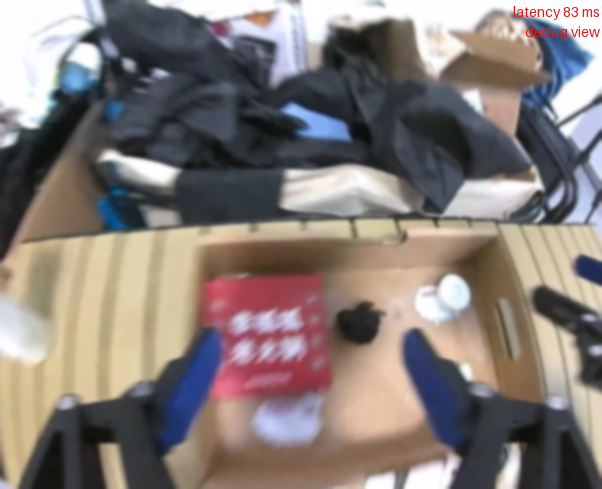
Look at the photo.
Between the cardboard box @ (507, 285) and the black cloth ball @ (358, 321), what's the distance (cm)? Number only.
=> 17.1
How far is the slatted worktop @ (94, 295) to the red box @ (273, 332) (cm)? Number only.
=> 23.1
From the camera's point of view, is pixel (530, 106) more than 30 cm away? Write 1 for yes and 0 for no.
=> 1
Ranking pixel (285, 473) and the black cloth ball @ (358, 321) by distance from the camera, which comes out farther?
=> black cloth ball @ (358, 321)
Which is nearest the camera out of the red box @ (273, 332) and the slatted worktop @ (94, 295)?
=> red box
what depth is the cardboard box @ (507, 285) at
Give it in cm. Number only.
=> 24.9
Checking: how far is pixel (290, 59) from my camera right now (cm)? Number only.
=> 56.4
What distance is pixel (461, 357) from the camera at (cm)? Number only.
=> 26.2
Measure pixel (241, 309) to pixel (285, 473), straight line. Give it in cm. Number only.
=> 15.2
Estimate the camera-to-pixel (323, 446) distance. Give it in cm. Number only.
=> 21.7
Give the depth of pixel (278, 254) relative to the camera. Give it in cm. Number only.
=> 26.9
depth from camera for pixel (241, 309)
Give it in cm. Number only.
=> 24.5
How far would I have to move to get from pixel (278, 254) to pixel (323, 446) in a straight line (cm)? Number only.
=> 18.9
